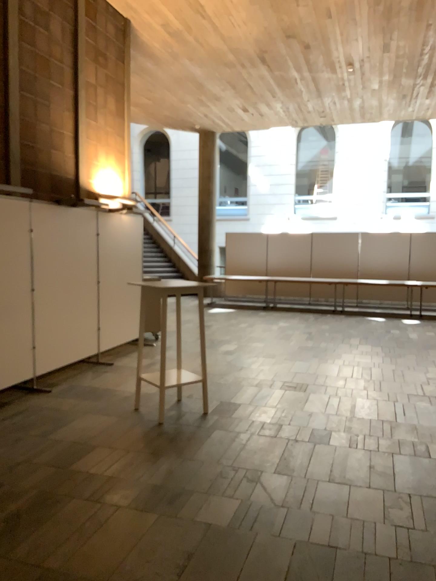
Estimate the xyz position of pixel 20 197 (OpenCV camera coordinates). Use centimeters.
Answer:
(-194, -85, 480)

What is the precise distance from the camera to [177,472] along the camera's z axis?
10.5ft

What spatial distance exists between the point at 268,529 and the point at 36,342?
3277 mm

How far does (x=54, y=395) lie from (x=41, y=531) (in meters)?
2.27

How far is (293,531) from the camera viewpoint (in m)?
2.57

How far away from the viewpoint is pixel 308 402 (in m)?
4.59

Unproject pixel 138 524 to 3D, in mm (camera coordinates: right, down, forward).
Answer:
(-423, 1293, 2625)

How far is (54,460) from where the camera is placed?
3.37 meters

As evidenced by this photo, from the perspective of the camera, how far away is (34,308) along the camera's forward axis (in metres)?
4.94

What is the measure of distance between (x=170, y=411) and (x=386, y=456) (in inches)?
72.9

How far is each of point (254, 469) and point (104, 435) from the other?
124cm

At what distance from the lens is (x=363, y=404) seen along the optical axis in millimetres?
4535

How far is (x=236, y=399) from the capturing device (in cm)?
464

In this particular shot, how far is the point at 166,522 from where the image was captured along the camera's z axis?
2.65 meters

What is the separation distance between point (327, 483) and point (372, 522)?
0.45m

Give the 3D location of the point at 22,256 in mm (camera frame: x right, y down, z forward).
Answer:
(-1915, -273, 4805)

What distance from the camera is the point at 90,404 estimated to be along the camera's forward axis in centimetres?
449
